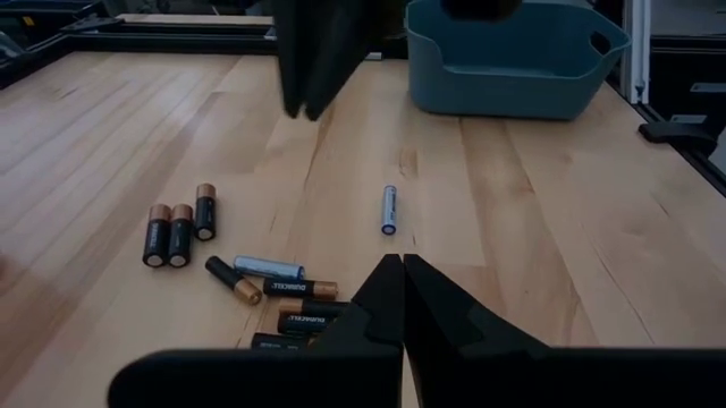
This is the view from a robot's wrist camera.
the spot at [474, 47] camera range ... 43.9 centimetres
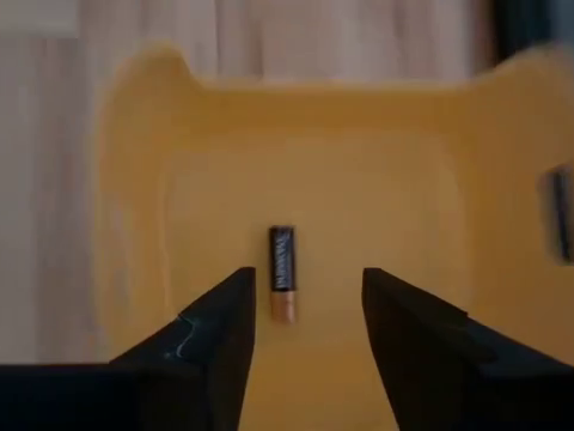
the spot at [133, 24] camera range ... 21.0 centimetres
